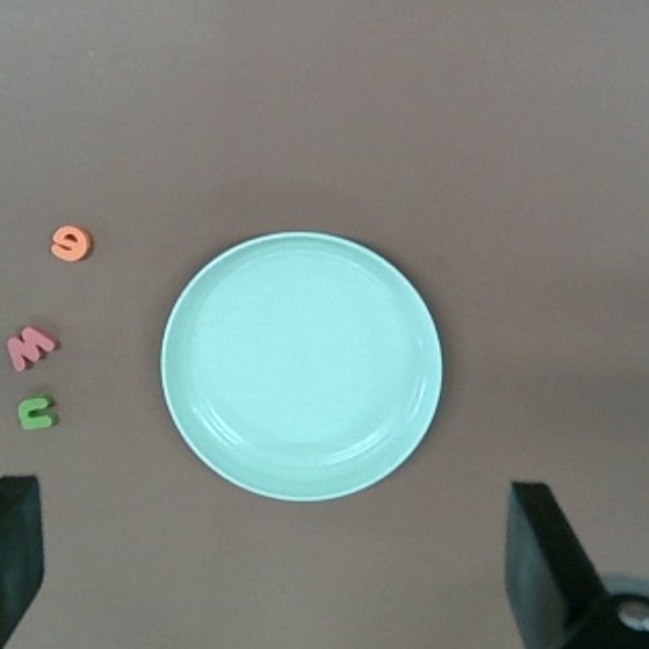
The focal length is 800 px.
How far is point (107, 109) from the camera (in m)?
0.560
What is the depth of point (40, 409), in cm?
59.4
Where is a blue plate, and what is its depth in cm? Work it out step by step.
Pixel: (302, 356)
Edge pixels: (163, 366), (440, 366)
Size in the image = 440 - 163 = 277 px
Actual size ≈ 19.6 cm
Depth = focal length × actual size / size in the image = 800 × 19.6 / 277 = 56.6 cm
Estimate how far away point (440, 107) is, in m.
0.550
